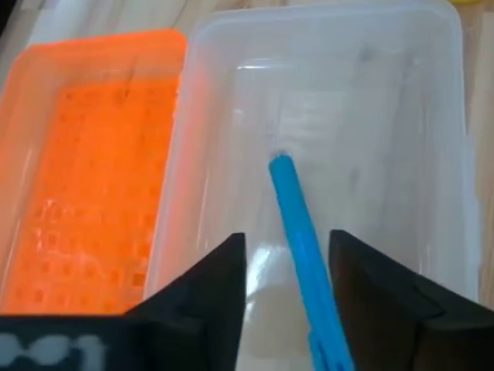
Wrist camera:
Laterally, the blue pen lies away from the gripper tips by 0.022 m to the right.
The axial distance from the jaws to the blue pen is 0.020 m.
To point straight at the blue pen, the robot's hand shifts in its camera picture down.
